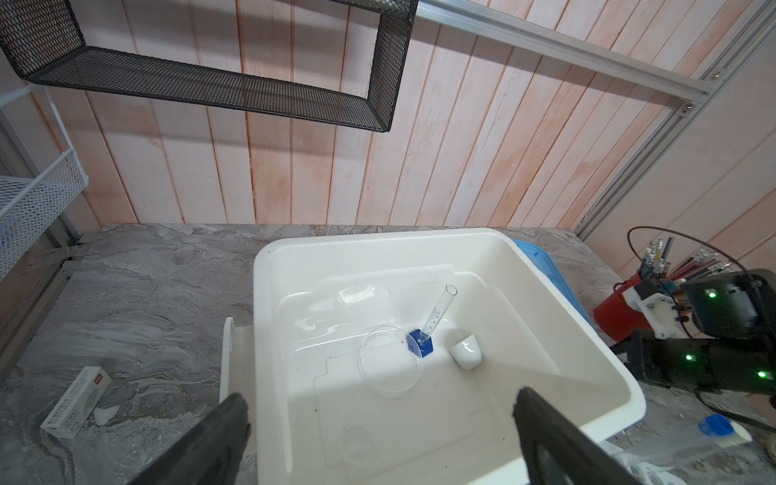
1. If the gripper moves to the left, does it get farther from the small white dish at pixel <465, 351>?
Yes
2. Express, in the camera's frame, the shift needed to bring the blue-hexagon-based vessel at pixel <421, 340> to the location of the small white dish at pixel <465, 351>: left/right, up/down, forward/back.
Right: 63 millimetres, down: 9 millimetres and back: 17 millimetres
